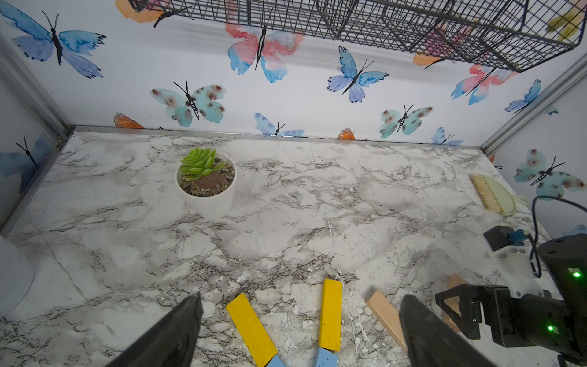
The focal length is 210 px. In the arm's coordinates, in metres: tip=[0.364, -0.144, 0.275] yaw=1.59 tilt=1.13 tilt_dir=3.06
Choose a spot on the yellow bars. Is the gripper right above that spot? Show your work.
Yellow bars: pixel (250, 328)
Going straight down, the gripper lands at: (260, 337)
Error right in the image ≈ -0.015 m
Error up in the image ≈ 0.010 m
Image right, in the arm's axes = (cos(yaw), sin(yaw)) = (cos(1.59), sin(1.59)) = (-0.019, 1.000)
Image up, in the arm's axes = (-sin(yaw), cos(yaw)) = (-1.000, -0.019)
Move = error right × image right + error up × image up = -0.015 × (-0.019, 1.000) + 0.010 × (-1.000, -0.019) = (-0.010, -0.015) m
Goal = tip + move = (0.364, -0.144) + (-0.010, -0.015) = (0.354, -0.159) m
Distance to move = √((-0.010)² + (-0.015)²) = 0.018 m
Lined up (within 0.02 m)? 0.018 < 0.02, so yes
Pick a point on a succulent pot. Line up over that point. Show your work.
Succulent pot: pixel (207, 181)
Going straight down, the gripper lands at: (260, 337)
Error right in the image ≈ -0.107 m
Error up in the image ≈ 0.185 m
Image right, in the arm's axes = (cos(yaw), sin(yaw)) = (cos(1.59), sin(1.59)) = (-0.019, 1.000)
Image up, in the arm's axes = (-sin(yaw), cos(yaw)) = (-1.000, -0.019)
Move = error right × image right + error up × image up = -0.107 × (-0.019, 1.000) + 0.185 × (-1.000, -0.019) = (-0.183, -0.111) m
Goal = tip + move = (0.364, -0.144) + (-0.183, -0.111) = (0.181, -0.255) m
Distance to move = √((-0.183)² + (-0.111)²) = 0.214 m
Already lined up (within 0.02 m)? 0.214 ≥ 0.02, so no
